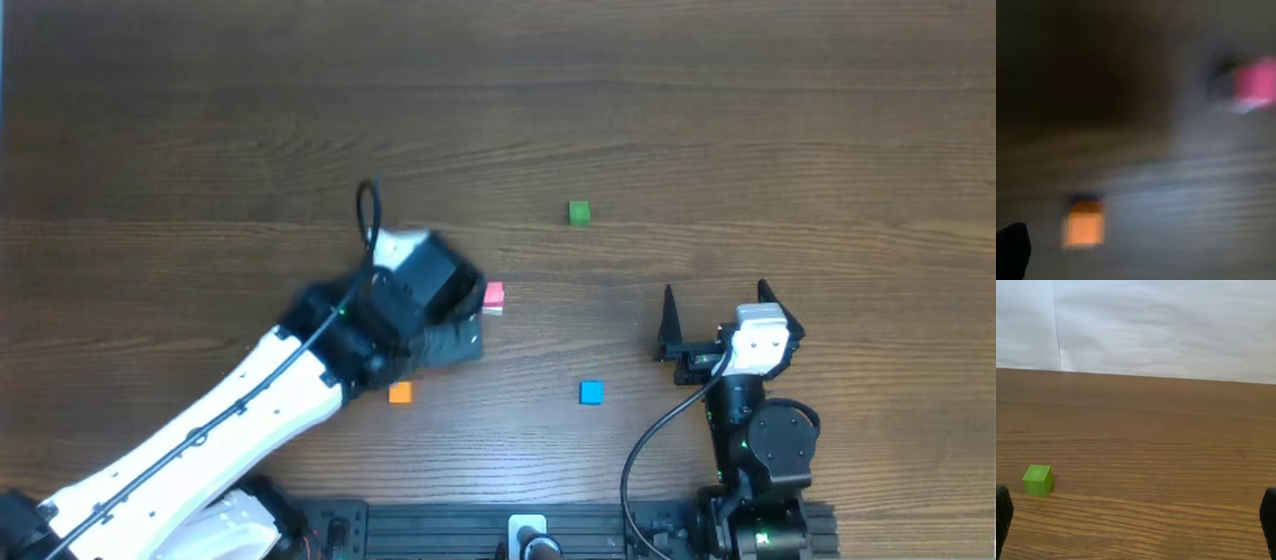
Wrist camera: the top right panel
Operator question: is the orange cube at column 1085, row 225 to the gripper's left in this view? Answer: yes
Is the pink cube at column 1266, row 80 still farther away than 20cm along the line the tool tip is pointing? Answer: no
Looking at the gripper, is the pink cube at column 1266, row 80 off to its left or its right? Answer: right
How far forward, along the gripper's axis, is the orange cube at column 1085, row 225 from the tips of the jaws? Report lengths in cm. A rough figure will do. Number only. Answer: 8
